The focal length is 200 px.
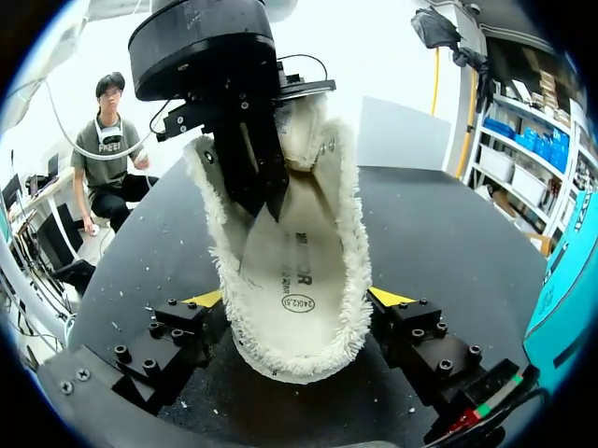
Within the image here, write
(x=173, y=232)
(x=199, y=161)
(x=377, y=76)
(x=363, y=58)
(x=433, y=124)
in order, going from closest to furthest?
(x=199, y=161), (x=173, y=232), (x=433, y=124), (x=363, y=58), (x=377, y=76)

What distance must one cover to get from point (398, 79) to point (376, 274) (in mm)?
1899

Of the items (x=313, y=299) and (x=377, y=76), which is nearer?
(x=313, y=299)

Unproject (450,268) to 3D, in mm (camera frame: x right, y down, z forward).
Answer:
(146, 45, 147)

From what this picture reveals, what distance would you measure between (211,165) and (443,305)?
0.201 m

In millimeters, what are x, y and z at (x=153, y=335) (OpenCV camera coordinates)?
(-59, 46, 53)

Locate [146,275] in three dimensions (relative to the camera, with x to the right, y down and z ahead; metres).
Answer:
(-0.132, 0.046, 0.127)

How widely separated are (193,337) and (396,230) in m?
0.203

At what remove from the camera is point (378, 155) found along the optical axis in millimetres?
366

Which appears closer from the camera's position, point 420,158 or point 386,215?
point 386,215

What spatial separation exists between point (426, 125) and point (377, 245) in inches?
14.26

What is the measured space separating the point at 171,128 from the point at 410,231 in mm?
244

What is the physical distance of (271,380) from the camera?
0.080 metres

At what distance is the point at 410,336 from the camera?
5.8 cm

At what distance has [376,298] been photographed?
0.090 meters

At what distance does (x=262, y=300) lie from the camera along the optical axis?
106 mm

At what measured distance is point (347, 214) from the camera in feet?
0.326

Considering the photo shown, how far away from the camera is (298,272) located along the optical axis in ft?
0.416

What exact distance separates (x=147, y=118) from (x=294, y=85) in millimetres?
1755

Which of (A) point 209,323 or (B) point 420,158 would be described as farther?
(B) point 420,158

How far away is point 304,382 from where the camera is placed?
0.066 metres

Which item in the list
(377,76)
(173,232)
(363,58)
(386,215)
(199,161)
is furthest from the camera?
(377,76)

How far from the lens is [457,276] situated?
137 mm
